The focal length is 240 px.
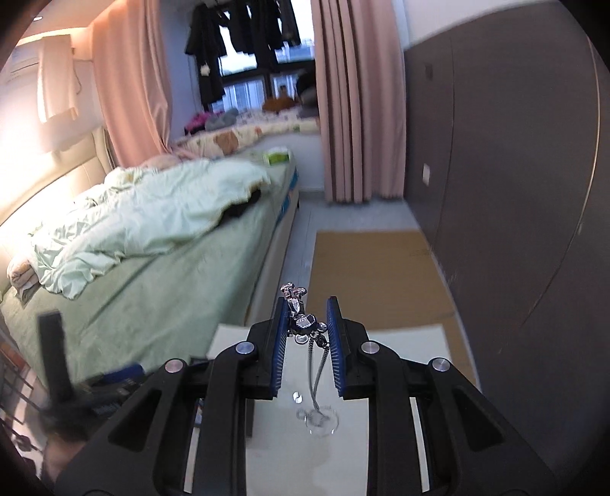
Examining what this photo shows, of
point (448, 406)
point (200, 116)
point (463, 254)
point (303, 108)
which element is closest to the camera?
point (448, 406)

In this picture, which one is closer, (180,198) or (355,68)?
(180,198)

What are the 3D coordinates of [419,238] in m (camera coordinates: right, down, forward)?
(0.709, -0.037, 1.338)

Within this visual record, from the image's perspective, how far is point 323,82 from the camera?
123.3 cm

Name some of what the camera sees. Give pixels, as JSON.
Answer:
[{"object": "silver chain necklace", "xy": [301, 322]}, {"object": "large thin silver ring", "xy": [322, 418]}]

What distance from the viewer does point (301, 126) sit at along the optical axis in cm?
155.7

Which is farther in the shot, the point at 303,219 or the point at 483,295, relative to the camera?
the point at 303,219

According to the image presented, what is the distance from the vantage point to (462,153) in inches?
30.72

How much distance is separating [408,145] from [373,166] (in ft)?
1.03

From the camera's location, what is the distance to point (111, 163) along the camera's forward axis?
1667mm

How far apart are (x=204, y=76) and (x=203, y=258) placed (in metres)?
1.93

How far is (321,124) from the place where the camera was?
4.702 ft

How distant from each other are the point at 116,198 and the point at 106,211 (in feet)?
0.46

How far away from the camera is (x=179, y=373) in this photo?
6.0 centimetres

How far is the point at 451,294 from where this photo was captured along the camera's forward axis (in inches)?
37.25

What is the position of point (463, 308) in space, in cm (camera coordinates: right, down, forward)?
(68.4, 27.9, 82.7)

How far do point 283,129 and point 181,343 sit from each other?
5.175 ft

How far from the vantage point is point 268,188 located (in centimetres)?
102.3
